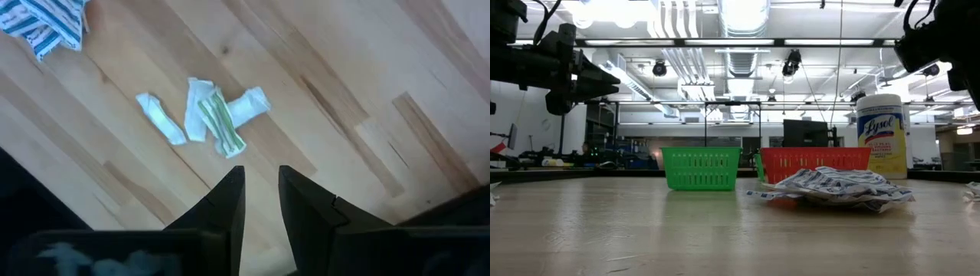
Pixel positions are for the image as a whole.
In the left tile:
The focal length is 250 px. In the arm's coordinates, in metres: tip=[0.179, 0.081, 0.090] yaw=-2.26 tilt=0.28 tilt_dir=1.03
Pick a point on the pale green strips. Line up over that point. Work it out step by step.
Pale green strips: at (216, 117)
Spot straight below the gripper: (293, 113)
Gap right in the picture: about -0.060 m
Gap up in the picture: about -0.004 m
Picture right, in the arm's axes = (cos(yaw), sin(yaw)) = (cos(-2.26), sin(-2.26)) = (-0.636, -0.772)
Picture up, in the arm's axes = (-sin(yaw), cos(yaw)) = (0.772, -0.636)
Move = gap right * picture right + gap up * picture up = -0.060 * (-0.636, -0.772) + (-0.004) * (0.772, -0.636) = (0.035, 0.049) m
Goal = tip + move = (0.179, 0.081) + (0.035, 0.049) = (0.214, 0.130) m
Distance to move = sqrt(0.035^2 + 0.049^2) = 0.060 m
Lined up before moving (within 0.02 m)? 0.060 >= 0.02, so no
